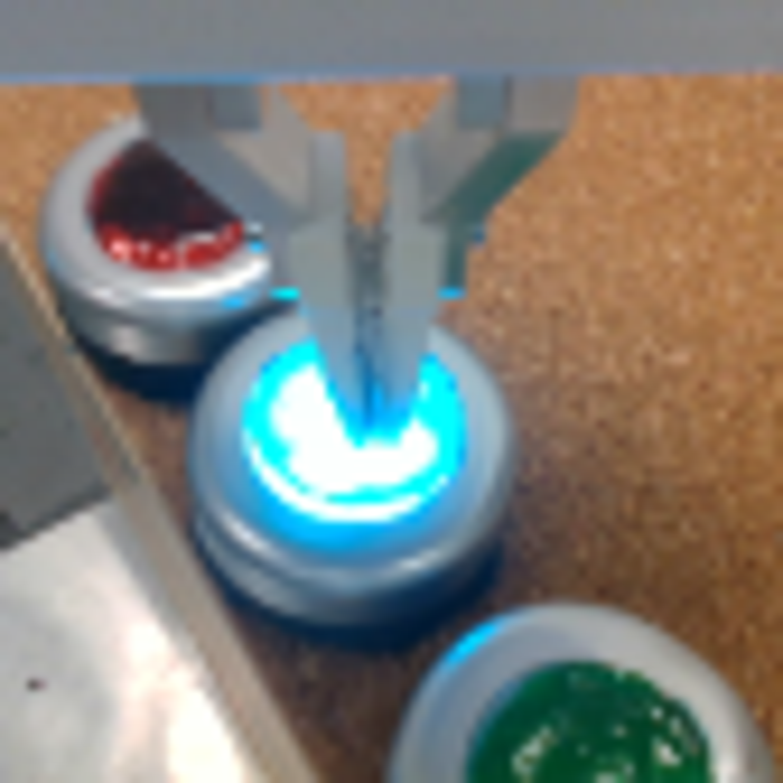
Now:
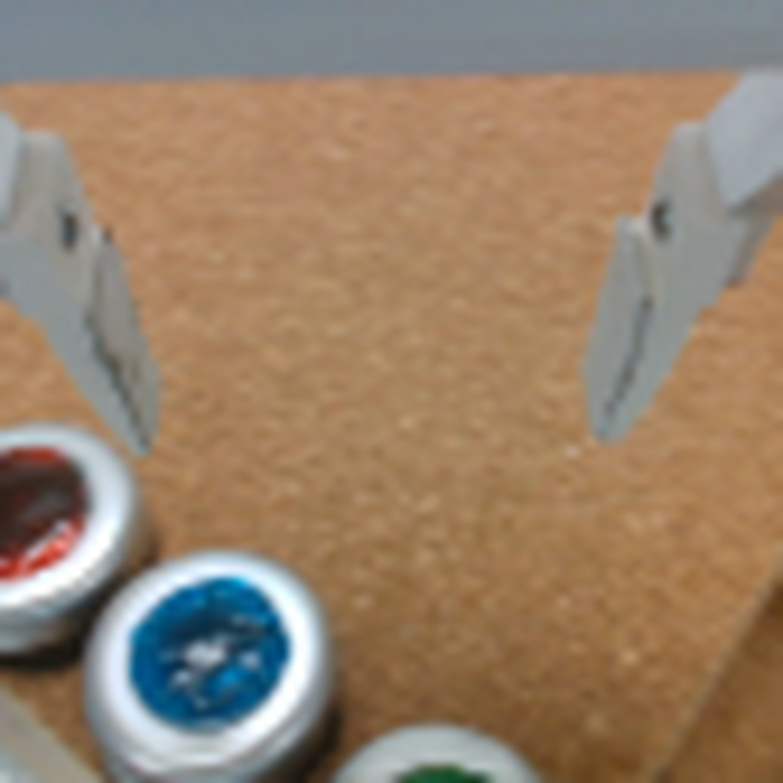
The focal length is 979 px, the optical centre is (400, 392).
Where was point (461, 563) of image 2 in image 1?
[703, 439]
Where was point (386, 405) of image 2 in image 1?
[656, 226]
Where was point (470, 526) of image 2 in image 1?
[728, 398]
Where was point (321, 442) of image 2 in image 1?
[560, 247]
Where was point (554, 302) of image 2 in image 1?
out of view
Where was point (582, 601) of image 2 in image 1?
out of view
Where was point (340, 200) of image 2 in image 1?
out of view
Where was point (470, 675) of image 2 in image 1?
[679, 578]
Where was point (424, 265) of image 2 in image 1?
[752, 76]
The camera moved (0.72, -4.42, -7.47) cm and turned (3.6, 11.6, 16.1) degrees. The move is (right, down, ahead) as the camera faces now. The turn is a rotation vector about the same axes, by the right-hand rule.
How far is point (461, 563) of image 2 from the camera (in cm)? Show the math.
Same point in image 1: (703, 439)
Lens distortion: small
With the camera's turn undone = (703, 439) rotated by (-3.6, -11.6, -16.1) degrees = (508, 441)
Shift in y = 441 − 563 = -122 px
Pixels from centre = 441 − 392 = 49 px
Depth = (focal length × move down − pixels from centre × move ahead) ÷ shift = (979 × (-4.42) − 49 × (-7.47)) ÷ (-122) = (-4327.18 − (-366.03)) ÷ (-122) = -3961.15 ÷ (-122) = 32.5 cm
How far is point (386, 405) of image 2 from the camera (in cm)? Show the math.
Same point in image 1: (656, 226)
Lens distortion: small
With the camera's turn undone = (656, 226) rotated by (-3.6, -11.6, -16.1) degrees = (408, 257)
Shift in y = 257 − 405 = -148 px
Pixels from centre = 257 − 392 = -135 px
Depth = (focal length × move down − pixels from centre × move ahead) ÷ shift = (979 × (-4.42) − (-135) × (-7.47)) ÷ (-148) = (-4327.18 − 1008.45) ÷ (-148) = -5335.63 ÷ (-148) = 36.1 cm
